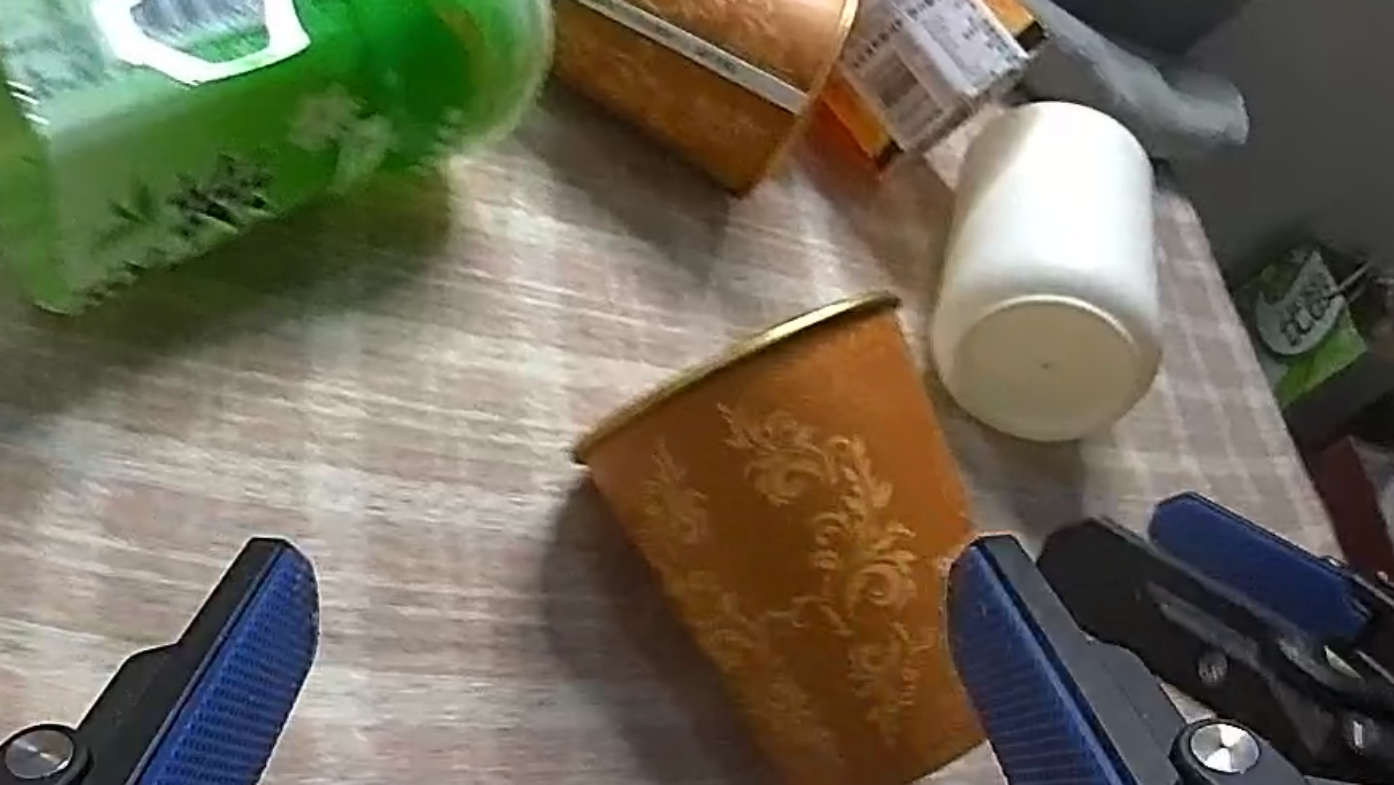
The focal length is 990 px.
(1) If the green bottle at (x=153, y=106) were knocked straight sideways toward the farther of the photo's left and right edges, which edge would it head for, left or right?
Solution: right
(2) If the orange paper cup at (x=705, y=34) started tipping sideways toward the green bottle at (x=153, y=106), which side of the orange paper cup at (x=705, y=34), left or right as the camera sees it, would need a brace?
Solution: left
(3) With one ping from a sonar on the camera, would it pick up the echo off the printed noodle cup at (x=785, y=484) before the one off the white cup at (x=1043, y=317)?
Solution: yes
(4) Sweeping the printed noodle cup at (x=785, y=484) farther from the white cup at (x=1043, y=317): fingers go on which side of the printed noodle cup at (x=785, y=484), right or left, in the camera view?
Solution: right
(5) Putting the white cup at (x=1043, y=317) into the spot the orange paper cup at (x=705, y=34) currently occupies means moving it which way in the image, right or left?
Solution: left
